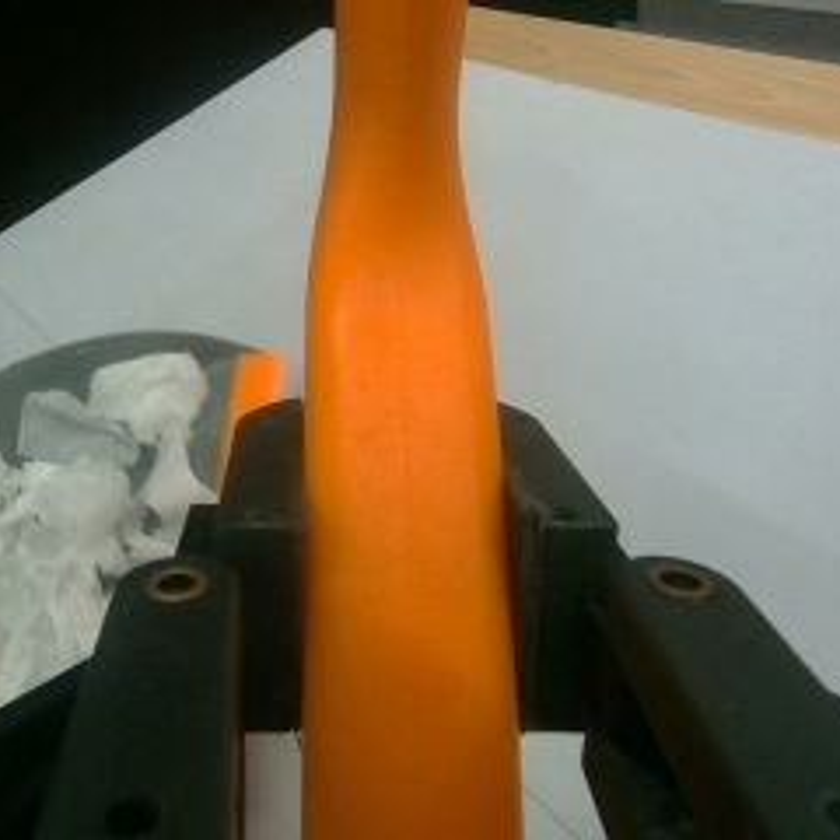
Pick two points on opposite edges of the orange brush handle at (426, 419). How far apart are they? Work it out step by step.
Real size: about 2.2 cm
Endpoints: (308, 423), (493, 417)
Size in pixels = sqrt((493 - 308)^2 + (423 - 417)^2) = 185 px
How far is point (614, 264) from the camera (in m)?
0.311
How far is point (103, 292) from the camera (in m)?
0.384
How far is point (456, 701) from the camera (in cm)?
7.8
